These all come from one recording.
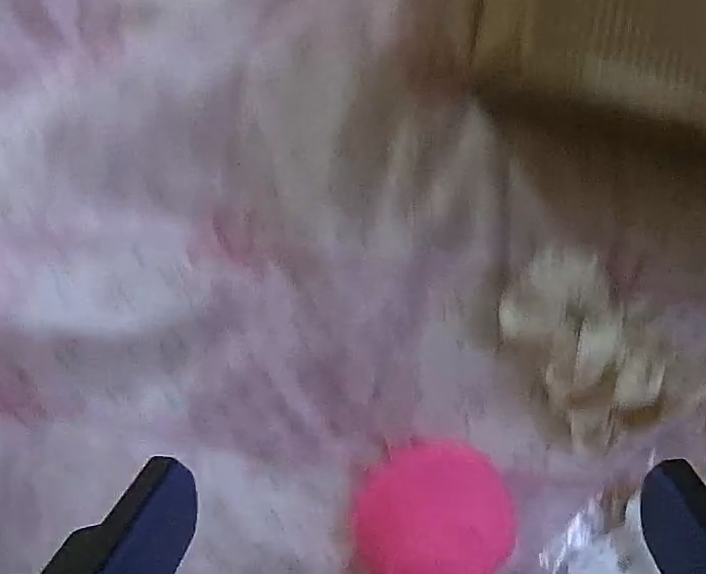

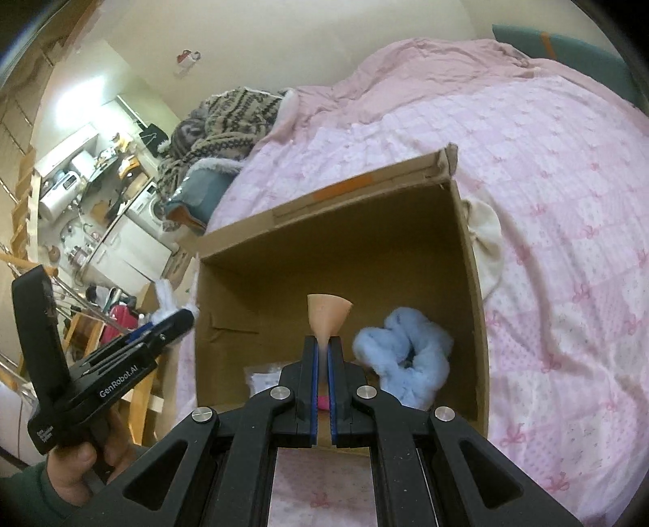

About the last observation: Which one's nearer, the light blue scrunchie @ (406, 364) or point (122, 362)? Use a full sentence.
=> Between the light blue scrunchie @ (406, 364) and point (122, 362), the one that comes first in depth is point (122, 362).
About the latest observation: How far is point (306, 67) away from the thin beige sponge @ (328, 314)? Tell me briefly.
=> Straight-line distance, point (306, 67) to the thin beige sponge @ (328, 314): 164.8 centimeters.
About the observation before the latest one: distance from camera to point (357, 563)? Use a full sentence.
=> The distance between the camera and point (357, 563) comes out to 16.7 centimeters.
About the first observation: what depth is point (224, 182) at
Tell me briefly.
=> Point (224, 182) sits 17.9 centimeters from the camera.
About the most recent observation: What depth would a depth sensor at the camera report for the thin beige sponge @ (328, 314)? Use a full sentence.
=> In camera coordinates, the thin beige sponge @ (328, 314) has a depth of 13.2 centimeters.
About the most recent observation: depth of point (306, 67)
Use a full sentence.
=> The distance between the camera and point (306, 67) comes out to 110.6 centimeters.
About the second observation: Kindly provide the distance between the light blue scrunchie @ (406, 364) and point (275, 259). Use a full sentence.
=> A string stretched from the light blue scrunchie @ (406, 364) to point (275, 259) would measure 18.3 centimeters.
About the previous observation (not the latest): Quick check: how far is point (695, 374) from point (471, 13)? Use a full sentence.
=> A string stretched from point (695, 374) to point (471, 13) would measure 13.5 centimeters.
